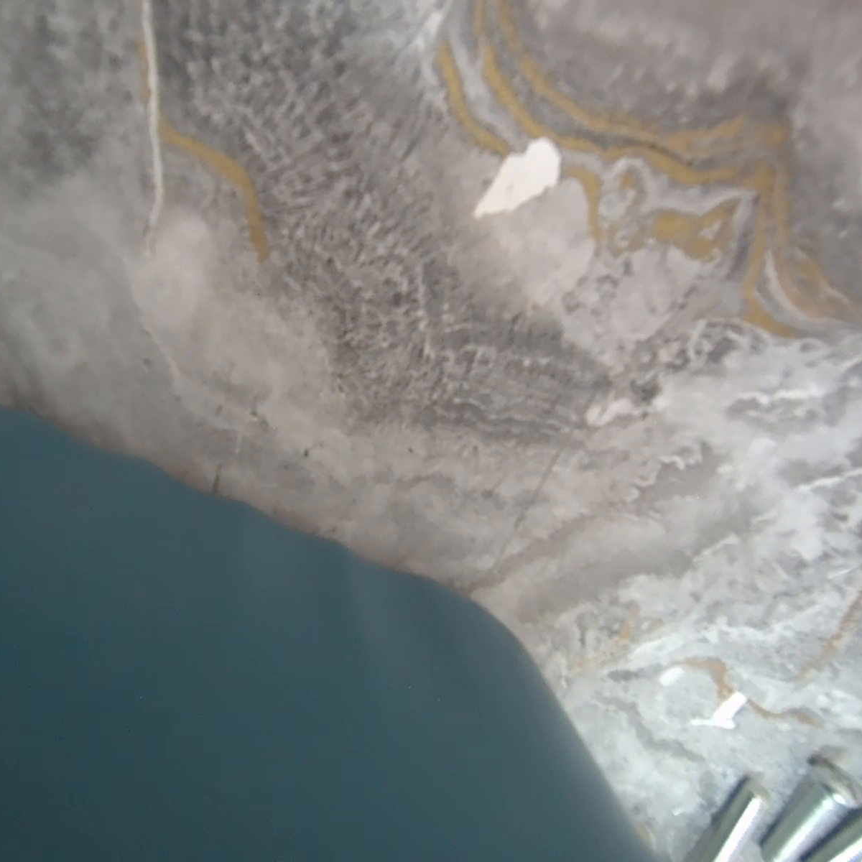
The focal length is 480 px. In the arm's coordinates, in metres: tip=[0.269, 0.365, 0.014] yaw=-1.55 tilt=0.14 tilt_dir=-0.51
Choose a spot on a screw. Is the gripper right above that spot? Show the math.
Screw: at (825, 794)
Where the gripper would land: (366, 685)
Gap right in the picture ≈ 0.113 m
Gap up in the picture ≈ -0.037 m
Picture right, in the arm's axes = (cos(yaw), sin(yaw)) = (cos(-1.55), sin(-1.55)) = (0.021, -1.000)
Picture up, in the arm's axes = (-sin(yaw), cos(yaw)) = (1.000, 0.021)
Move = gap right · picture right + gap up · picture up = 0.113 · (0.021, -1.000) + (-0.037) · (1.000, 0.021) = (-0.035, -0.114) m
Goal = tip + move = (0.269, 0.365) + (-0.035, -0.114) = (0.234, 0.251) m
Distance to move = √((-0.035)² + (-0.114)²) = 0.119 m
Lined up (within 0.02 m)? 0.119 ≥ 0.02, so no
